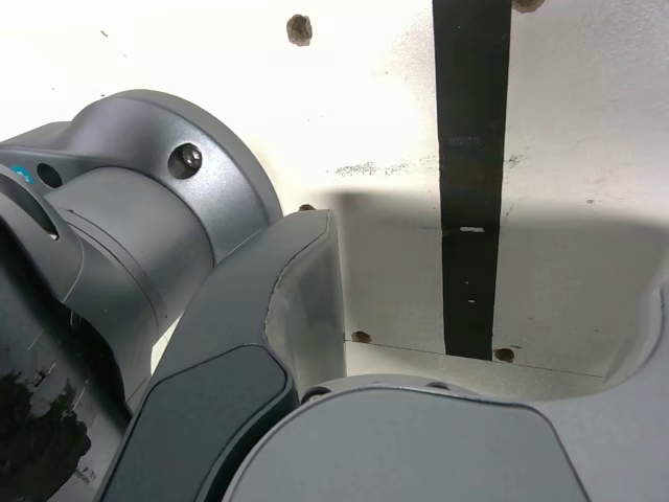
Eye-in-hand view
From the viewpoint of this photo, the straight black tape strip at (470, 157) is 0.131 m away.
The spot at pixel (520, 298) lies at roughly 0.156 m from the camera.
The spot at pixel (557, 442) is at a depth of 0.052 m.
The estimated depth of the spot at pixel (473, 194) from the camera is 0.138 m.
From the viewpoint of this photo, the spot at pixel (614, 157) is 0.117 m away.
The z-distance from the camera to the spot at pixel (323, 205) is 0.161 m.
